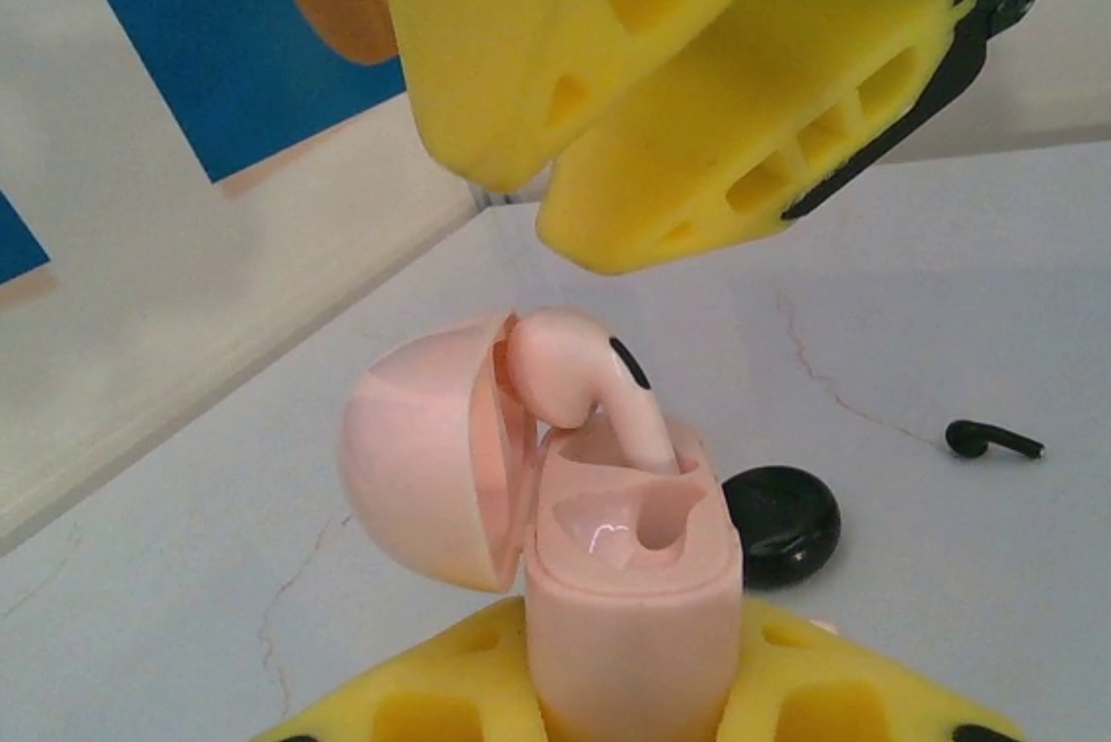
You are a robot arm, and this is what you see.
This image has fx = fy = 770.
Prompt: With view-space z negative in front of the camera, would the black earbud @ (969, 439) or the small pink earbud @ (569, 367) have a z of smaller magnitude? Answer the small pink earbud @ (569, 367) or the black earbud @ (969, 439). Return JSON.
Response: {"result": "the small pink earbud"}

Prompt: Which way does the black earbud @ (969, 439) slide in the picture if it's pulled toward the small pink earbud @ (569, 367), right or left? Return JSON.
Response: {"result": "left"}

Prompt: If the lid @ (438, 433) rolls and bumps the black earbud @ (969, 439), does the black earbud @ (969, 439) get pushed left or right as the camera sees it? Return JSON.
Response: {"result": "right"}

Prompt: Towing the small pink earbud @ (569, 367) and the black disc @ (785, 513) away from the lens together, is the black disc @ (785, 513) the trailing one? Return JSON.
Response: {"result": "no"}

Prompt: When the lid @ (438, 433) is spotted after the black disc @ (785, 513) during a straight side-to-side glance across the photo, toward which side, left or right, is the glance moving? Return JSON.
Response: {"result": "left"}

